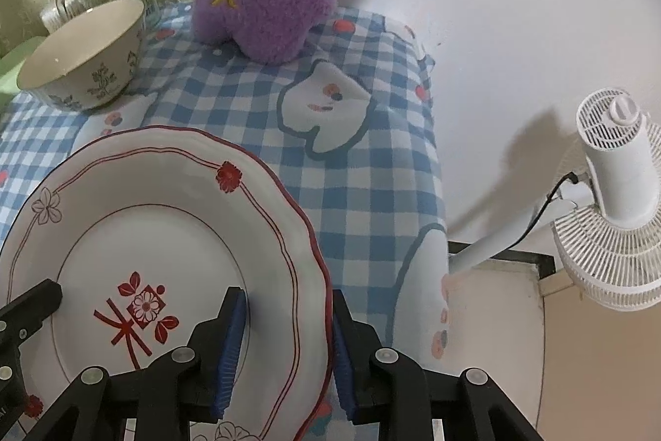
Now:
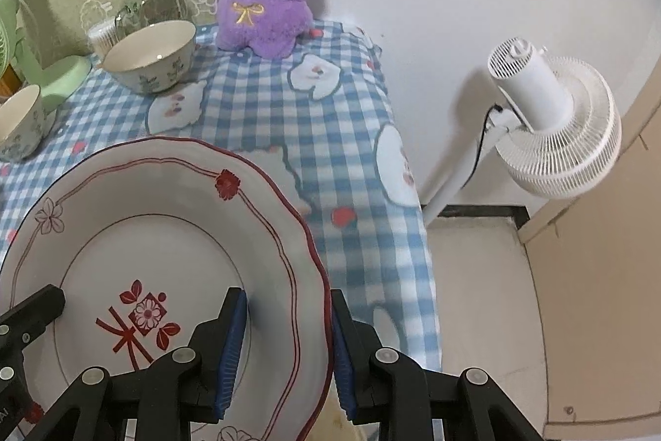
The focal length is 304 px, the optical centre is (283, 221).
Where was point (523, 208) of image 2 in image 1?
[550, 258]
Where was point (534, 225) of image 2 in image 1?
[559, 280]
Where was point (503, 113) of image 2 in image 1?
[577, 186]
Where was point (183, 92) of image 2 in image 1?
[122, 111]
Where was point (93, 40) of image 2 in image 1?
[46, 23]
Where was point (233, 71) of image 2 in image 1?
[198, 81]
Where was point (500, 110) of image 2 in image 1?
[575, 181]
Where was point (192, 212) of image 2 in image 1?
moved
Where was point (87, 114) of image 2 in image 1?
[21, 126]
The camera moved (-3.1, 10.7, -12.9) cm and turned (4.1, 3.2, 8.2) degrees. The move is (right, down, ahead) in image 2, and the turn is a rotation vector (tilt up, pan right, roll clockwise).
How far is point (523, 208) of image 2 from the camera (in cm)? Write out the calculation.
Match in image 1: (550, 258)
Lens distortion: too large to triangulate
Depth by eye ≈ 97.6 cm
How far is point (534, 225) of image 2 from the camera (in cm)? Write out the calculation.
Match in image 1: (559, 280)
Lens distortion: too large to triangulate
Depth by eye ≈ 89.9 cm
